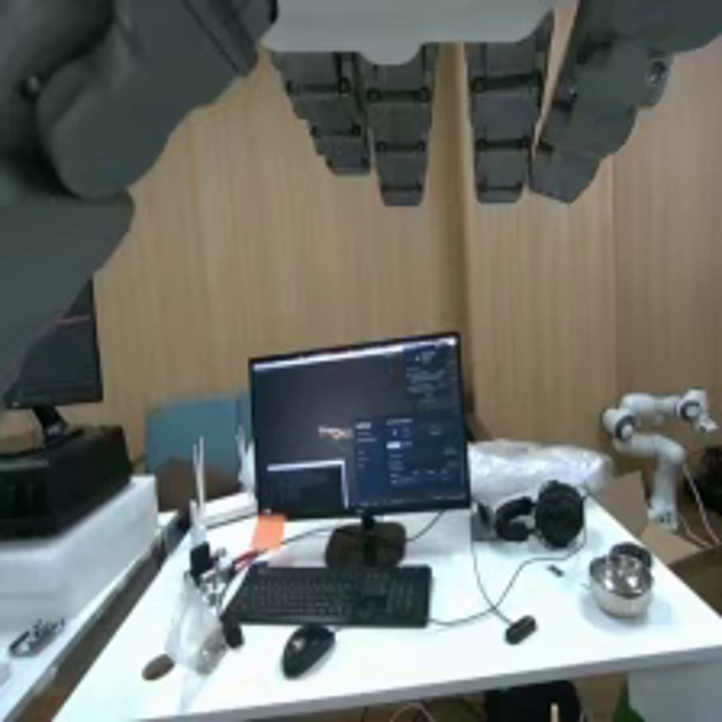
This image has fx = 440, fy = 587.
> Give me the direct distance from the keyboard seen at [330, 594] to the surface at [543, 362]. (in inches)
approximately 78.1in
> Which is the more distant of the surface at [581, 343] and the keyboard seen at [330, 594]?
the surface at [581, 343]
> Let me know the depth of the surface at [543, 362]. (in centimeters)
approximately 257.2cm
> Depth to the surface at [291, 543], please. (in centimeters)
approximately 121.1cm
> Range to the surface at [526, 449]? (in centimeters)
approximately 130.6cm
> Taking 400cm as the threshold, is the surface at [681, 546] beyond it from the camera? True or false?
false
